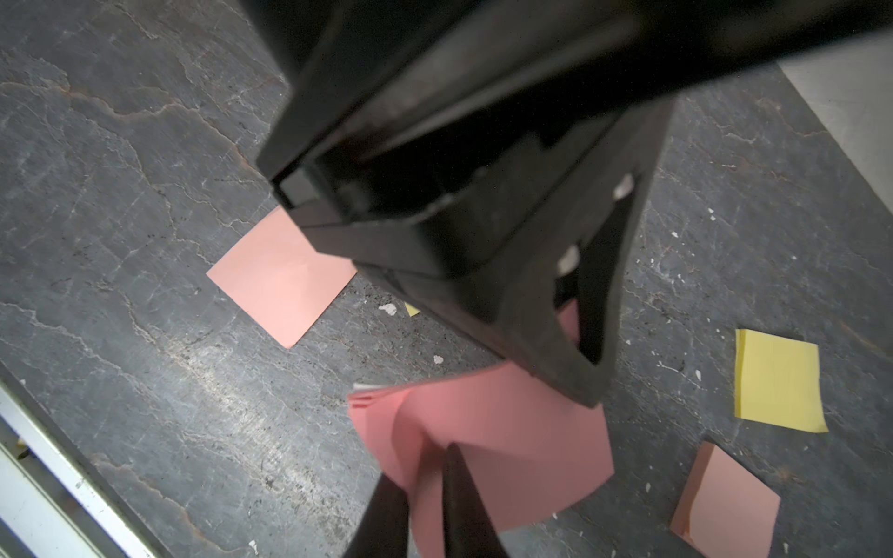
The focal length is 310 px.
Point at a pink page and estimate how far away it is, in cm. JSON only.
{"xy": [283, 282], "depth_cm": 22.1}
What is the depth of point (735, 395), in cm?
29.2
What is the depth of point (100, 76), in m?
0.216
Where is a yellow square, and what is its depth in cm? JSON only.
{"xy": [776, 363], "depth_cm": 29.2}
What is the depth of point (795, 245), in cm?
33.2
